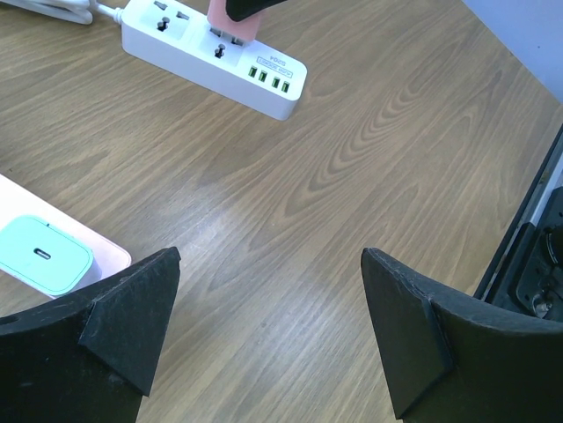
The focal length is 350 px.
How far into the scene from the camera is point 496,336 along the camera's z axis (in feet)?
0.188

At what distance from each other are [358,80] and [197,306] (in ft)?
0.965

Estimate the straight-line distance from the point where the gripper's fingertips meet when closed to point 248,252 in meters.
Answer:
0.125

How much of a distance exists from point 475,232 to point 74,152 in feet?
1.257

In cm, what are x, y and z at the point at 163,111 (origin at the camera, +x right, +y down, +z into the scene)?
(-10.1, -8.8, 28.7)

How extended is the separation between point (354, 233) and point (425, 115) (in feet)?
0.630

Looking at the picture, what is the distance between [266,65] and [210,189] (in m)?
0.122

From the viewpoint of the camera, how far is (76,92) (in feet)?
0.875

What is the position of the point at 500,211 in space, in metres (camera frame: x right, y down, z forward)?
(0.249, -0.005, 0.392)

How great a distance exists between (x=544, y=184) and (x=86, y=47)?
1.751 ft

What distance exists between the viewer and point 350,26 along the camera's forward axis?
411mm

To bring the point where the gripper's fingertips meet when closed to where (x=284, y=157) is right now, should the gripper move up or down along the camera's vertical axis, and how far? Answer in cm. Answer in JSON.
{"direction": "up", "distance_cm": 7.0}

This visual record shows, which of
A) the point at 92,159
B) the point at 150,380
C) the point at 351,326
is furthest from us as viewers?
the point at 351,326

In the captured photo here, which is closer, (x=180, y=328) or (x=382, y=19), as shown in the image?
(x=180, y=328)

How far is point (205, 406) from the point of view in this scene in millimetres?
226

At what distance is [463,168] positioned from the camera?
1.293ft

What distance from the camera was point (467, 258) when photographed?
35.0 centimetres

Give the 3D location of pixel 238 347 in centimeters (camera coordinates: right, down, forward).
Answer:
(-3.2, 9.3, 24.5)

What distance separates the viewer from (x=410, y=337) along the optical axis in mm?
96

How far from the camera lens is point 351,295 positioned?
290 millimetres

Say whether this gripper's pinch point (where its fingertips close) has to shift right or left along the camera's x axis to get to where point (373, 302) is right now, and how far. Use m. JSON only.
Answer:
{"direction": "right", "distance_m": 0.041}

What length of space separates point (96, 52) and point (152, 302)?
25.9 cm

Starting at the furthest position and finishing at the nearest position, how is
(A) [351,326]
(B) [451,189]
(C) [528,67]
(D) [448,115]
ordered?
(C) [528,67] → (D) [448,115] → (B) [451,189] → (A) [351,326]

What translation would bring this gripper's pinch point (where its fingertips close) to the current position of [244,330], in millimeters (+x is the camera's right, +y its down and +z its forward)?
(-23, 67, 101)

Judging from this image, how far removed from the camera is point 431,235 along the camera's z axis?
34.3 cm

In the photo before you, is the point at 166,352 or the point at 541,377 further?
the point at 166,352

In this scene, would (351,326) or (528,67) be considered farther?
(528,67)
